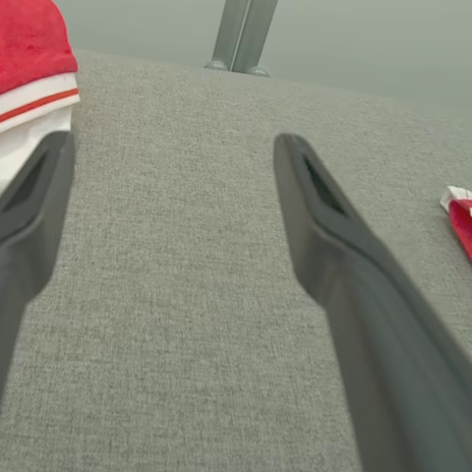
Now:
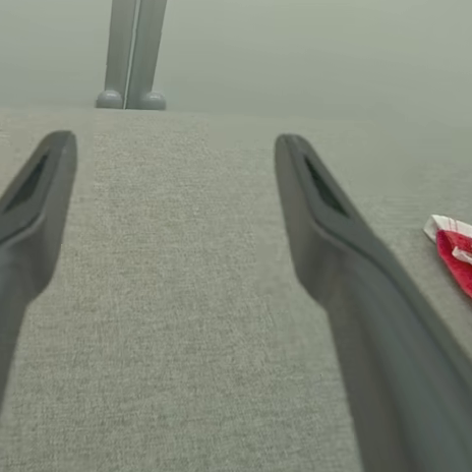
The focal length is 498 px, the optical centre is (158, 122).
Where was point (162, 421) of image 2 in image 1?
[311, 328]
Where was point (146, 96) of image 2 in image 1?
[252, 68]
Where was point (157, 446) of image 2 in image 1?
[308, 346]
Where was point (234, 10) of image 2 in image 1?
out of view
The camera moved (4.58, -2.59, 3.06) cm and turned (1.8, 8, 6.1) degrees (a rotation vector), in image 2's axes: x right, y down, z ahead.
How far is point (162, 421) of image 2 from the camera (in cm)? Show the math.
In image 1: (311, 328)
Lens distortion: small
Without the rotation = (311, 328) rotated by (-1.8, -8, -6.1) degrees = (260, 325)
Shift in x = 260 - 162 = 98 px
Pixels from centre = 260 - 158 = 102 px
Depth = (focal length * move right - pixels from centre * move ahead) / shift = (498 * 4.58 - 102 * 3.06) / 98 = (2280.84 - 312.12) / 98 = 1968.72 / 98 = 20.1 cm
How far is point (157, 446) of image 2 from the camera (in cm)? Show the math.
In image 1: (308, 346)
Lens distortion: small
Without the rotation = (308, 346) rotated by (-1.8, -8, -6.1) degrees = (259, 344)
Shift in x = 259 - 157 = 102 px
Pixels from centre = 259 - 158 = 101 px
Depth = (focal length * move right - pixels from centre * move ahead) / shift = (498 * 4.58 - 101 * 3.06) / 102 = (2280.84 - 309.06) / 102 = 1971.78 / 102 = 19.3 cm
